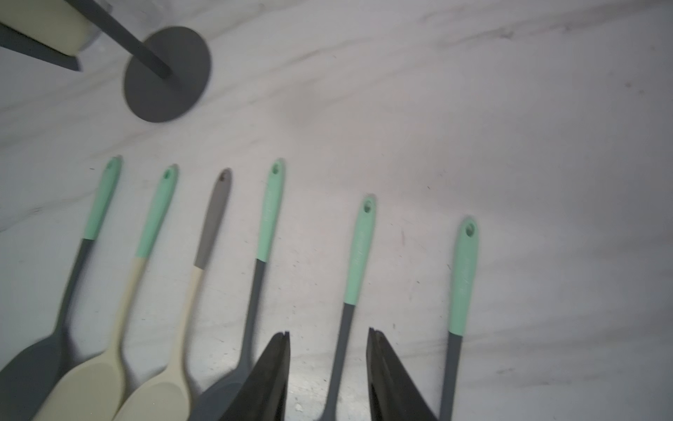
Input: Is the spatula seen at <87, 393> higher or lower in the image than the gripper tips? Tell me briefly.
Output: In the image, the spatula seen at <87, 393> appears lower than the gripper tips.
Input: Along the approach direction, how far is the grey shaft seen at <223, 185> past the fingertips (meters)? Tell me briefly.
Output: Something like 0.215 m.
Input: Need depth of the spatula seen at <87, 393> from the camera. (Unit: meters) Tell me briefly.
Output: Approximately 0.274 m.
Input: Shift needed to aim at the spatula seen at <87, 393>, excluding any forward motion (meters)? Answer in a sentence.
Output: 0.281 m left and 0.213 m down should do it.
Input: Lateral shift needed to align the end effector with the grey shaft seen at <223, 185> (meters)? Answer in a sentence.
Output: My estimate is 0.133 m left.
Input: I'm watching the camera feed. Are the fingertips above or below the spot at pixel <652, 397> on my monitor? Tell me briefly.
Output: In the photo, the fingertips are above the spot at pixel <652, 397>.
